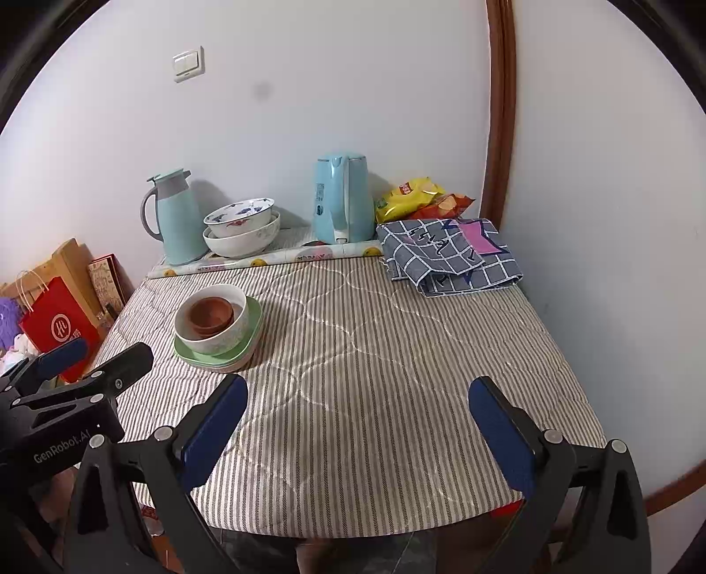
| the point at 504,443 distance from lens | 7.8 cm. |
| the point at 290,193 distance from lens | 66.6 cm. |
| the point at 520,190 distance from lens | 58.0 cm. |
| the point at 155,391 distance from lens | 32.1 cm. |
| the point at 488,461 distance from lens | 25.4 cm. |
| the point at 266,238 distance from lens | 56.6 cm. |
